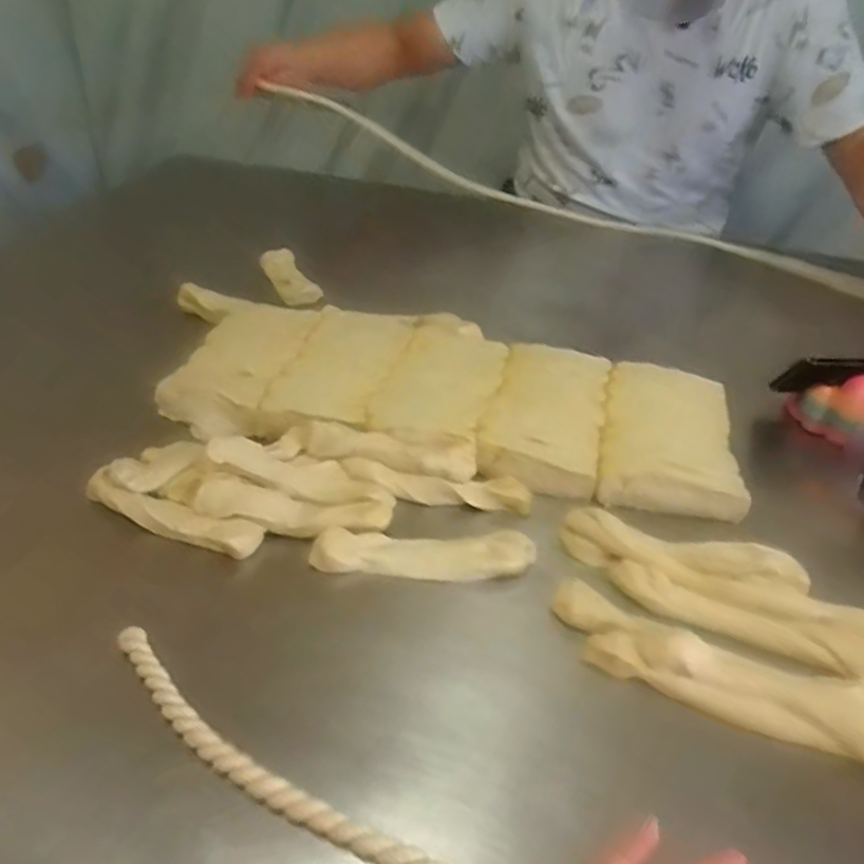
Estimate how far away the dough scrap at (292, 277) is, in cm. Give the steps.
Endpoints: (267, 251), (310, 305)
Actual size ~ 8.5 cm
Size in pixels = sqrt((310 - 267)**2 + (305 - 251)**2) = 69 px
Focal length ~ 740 px
Distance = focal length * actual size / size in pixels = 740 * 8.5 / 69 = 91.2 cm
